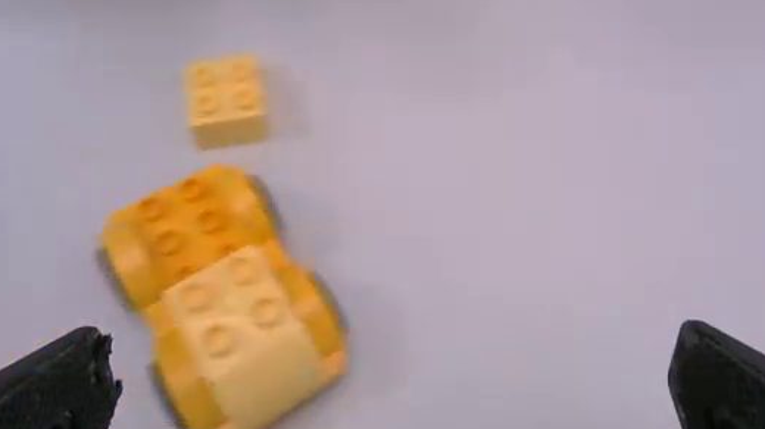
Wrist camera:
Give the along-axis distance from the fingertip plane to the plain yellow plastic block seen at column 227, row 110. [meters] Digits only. 0.159
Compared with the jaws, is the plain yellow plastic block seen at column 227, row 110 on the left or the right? left
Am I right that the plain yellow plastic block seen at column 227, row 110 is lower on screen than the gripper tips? no
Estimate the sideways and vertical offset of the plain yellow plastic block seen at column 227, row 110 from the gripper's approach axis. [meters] 0.070 left and 0.022 down
